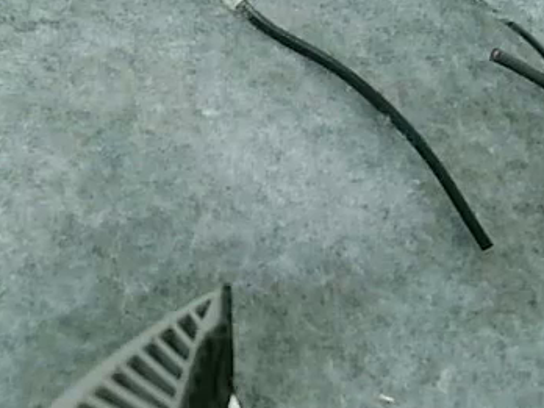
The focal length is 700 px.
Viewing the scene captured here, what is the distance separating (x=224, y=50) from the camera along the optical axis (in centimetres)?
24.6

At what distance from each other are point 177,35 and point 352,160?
0.074 metres

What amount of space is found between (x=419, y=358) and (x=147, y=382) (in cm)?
14.4

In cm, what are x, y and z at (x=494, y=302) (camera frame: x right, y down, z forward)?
(7.8, 3.5, 24.6)

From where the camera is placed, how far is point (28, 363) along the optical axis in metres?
0.183

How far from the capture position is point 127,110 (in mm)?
222

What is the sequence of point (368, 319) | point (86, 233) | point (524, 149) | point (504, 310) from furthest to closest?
point (524, 149) → point (504, 310) → point (368, 319) → point (86, 233)

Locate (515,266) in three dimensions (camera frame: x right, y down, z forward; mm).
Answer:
(89, 23, 256)

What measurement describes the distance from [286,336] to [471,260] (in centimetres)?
8.0

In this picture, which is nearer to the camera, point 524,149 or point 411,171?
point 411,171

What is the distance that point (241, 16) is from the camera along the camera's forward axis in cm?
25.6

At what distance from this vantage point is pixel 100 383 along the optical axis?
0.097 meters

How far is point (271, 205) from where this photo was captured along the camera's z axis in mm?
228

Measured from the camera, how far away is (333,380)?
21.1 centimetres

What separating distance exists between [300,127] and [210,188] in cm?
4.3

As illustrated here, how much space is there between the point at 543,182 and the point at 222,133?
135 millimetres

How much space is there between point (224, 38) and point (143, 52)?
31 millimetres

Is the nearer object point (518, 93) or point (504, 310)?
point (504, 310)

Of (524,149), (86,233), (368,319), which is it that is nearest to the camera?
(86,233)

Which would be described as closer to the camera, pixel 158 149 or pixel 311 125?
pixel 158 149

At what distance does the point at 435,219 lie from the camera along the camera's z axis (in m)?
0.251

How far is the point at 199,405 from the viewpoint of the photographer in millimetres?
100

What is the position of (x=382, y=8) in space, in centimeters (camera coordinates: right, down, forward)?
(4.5, -8.0, 28.7)
